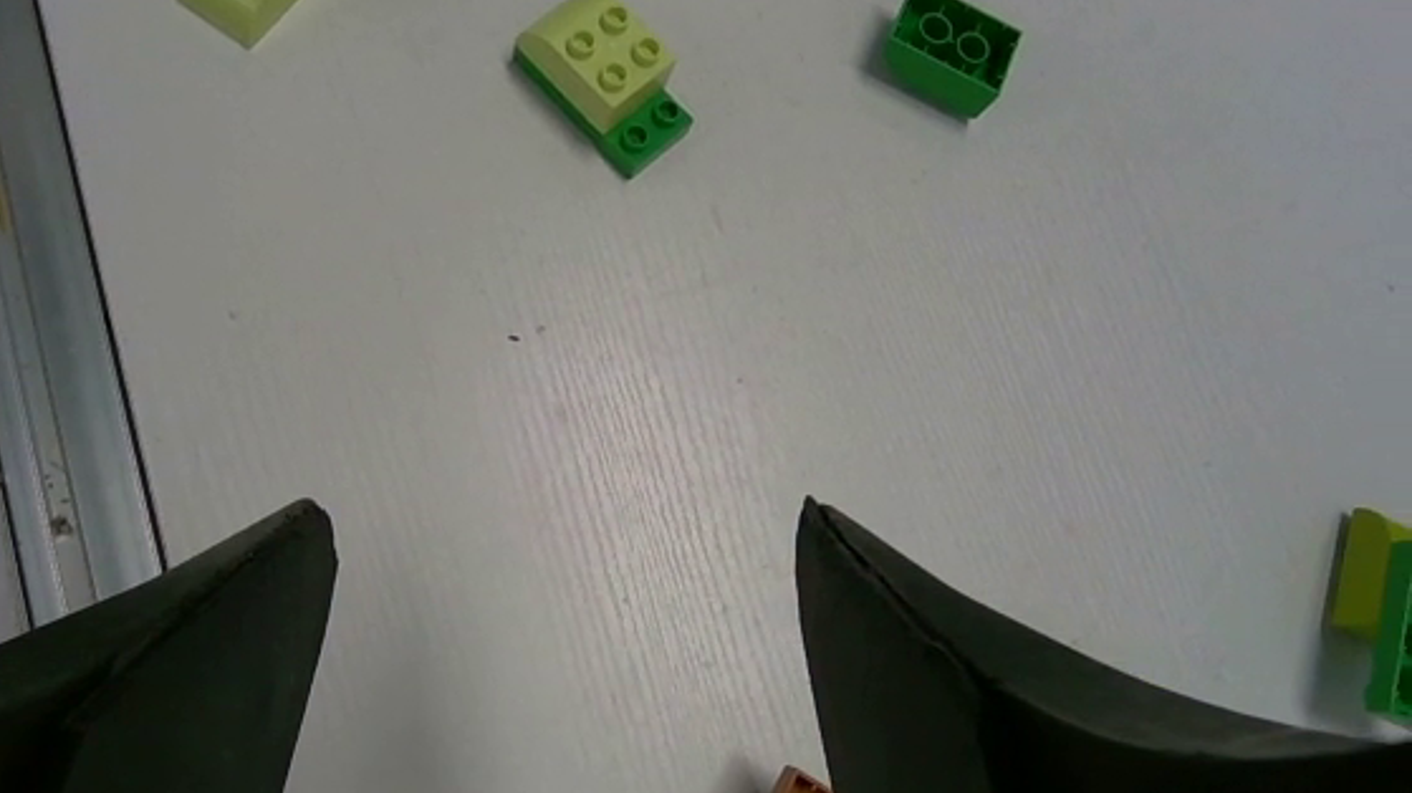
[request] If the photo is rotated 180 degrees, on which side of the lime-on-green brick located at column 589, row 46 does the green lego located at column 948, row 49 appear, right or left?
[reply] Left
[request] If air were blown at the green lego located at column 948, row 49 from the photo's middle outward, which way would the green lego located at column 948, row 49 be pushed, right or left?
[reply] Right
